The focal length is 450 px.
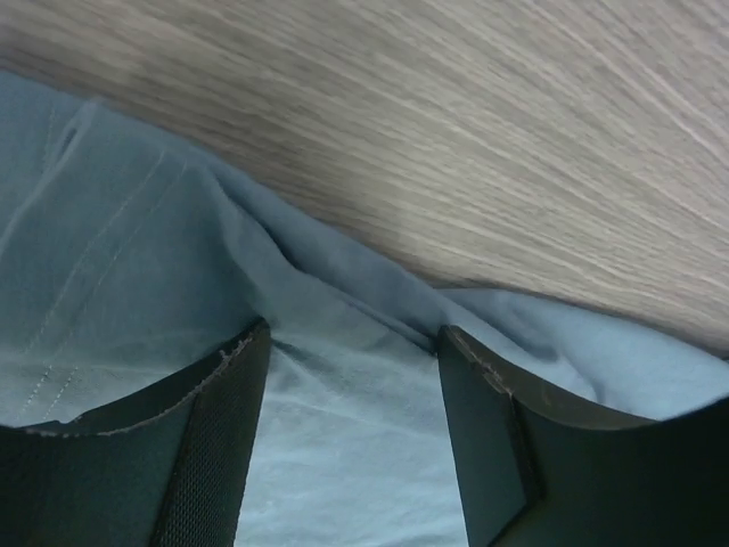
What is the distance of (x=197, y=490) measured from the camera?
0.083 metres

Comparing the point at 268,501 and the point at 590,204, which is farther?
the point at 268,501

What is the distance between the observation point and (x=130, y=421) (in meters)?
0.070

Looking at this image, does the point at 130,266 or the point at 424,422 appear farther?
the point at 424,422

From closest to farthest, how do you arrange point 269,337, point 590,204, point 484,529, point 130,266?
point 484,529 < point 130,266 < point 269,337 < point 590,204

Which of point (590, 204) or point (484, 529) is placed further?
point (590, 204)

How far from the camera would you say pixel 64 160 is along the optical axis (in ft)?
0.359

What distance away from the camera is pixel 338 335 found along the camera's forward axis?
0.501 ft

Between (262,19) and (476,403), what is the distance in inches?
4.21

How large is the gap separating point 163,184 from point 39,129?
0.097 ft

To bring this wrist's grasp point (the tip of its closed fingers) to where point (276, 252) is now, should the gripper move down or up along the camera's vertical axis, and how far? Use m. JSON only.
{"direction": "up", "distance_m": 0.025}

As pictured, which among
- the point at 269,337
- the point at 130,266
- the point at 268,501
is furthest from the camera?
the point at 268,501

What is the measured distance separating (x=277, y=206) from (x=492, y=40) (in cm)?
8.1

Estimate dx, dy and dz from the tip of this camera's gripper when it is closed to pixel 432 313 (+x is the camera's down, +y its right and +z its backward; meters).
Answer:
(-0.004, 0.028, -0.014)

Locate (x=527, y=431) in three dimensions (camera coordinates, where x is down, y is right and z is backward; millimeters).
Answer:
(26, 27, -73)

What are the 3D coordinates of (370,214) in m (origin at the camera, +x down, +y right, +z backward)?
(-0.020, 0.002, -0.147)

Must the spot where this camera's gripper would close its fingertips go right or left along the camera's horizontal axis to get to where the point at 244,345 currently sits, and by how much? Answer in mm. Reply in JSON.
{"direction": "left", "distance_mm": 29}

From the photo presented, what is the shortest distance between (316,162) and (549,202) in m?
0.092

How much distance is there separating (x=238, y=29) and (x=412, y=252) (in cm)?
8.7

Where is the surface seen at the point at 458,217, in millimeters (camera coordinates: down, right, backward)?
(-21, 33, -159)

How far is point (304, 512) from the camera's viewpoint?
0.208 meters

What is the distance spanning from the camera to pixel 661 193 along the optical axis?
0.185 meters

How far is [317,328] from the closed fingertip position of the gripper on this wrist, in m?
0.013

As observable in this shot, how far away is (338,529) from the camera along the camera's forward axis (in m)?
0.222

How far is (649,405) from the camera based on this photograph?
0.811 feet

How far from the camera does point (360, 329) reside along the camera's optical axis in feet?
0.506

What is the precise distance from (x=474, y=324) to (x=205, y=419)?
4.45 inches
